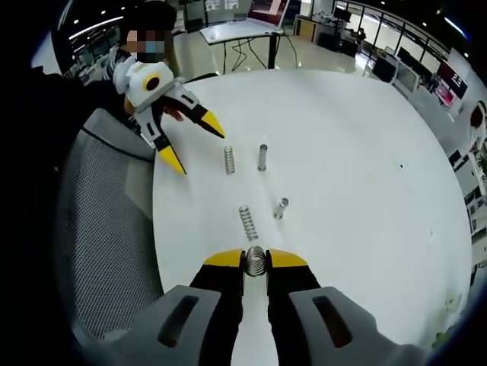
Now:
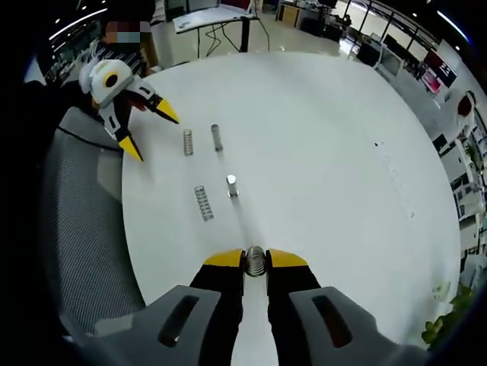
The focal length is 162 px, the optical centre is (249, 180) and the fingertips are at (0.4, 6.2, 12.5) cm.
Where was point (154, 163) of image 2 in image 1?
[191, 177]
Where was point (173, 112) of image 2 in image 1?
[218, 125]
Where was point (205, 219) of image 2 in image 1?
[249, 239]
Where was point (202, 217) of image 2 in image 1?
[247, 237]
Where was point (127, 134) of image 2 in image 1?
[168, 143]
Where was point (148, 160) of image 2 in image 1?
[188, 174]
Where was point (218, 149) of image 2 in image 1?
[260, 169]
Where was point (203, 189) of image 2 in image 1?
[247, 209]
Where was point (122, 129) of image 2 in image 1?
[162, 137]
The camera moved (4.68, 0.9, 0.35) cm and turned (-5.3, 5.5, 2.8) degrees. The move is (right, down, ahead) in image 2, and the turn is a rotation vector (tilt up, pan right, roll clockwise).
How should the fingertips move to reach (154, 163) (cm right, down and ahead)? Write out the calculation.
In image 1: (191, 177)
Lens distortion: too large to triangulate
Depth ≈ 26.6 cm
Right of the camera ≈ -17.9 cm
Down from the camera ≈ -3.2 cm
Offset = (right, down, depth) - fingertips = (-17.9, -3.2, 26.6) - (0.4, 6.2, 12.5) = (-18.3, -9.4, 14.1) cm
Is that point where the fingertips would close? no
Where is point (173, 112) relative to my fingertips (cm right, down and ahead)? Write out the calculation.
In image 1: (218, 125)
Lens distortion: too large to triangulate
Depth ≈ 22.1 cm
Right of the camera ≈ -12.2 cm
Down from the camera ≈ -10.9 cm
Offset = (right, down, depth) - fingertips = (-12.2, -10.9, 22.1) - (0.4, 6.2, 12.5) = (-12.6, -17.1, 9.6) cm
Is that point where the fingertips would close? no
